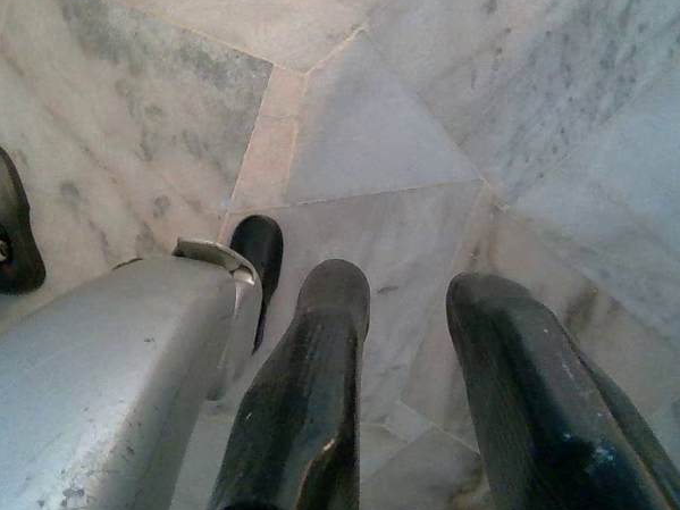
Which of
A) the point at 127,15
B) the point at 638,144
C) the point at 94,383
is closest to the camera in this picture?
the point at 94,383

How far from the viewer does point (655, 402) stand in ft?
2.471

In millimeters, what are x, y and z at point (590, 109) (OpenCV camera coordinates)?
(359, -207, 648)

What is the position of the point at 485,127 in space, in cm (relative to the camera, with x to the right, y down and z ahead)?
(20.4, -17.8, 64.1)

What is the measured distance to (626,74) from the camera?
0.643 meters

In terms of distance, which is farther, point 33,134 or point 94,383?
point 33,134

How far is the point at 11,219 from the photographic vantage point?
595mm

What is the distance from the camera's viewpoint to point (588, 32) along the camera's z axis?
0.629 metres

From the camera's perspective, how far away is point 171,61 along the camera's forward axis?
0.592 metres

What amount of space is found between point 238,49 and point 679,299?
2.495ft

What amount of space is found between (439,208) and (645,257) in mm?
338

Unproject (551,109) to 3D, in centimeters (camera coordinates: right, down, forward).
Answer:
(29.9, -20.5, 64.4)

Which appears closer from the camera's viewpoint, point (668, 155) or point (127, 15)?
point (127, 15)

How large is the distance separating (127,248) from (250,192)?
18.7 cm

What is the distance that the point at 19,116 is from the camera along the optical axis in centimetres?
59.1

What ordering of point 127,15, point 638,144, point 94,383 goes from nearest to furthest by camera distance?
point 94,383 → point 127,15 → point 638,144

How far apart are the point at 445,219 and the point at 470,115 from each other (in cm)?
14.9

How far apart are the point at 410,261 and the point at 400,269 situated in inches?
0.74

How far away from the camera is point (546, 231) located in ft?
2.220

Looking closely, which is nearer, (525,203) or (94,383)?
(94,383)

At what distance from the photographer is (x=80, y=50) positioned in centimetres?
58.1

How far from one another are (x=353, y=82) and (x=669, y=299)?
59.6 cm

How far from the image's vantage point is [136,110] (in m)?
0.601
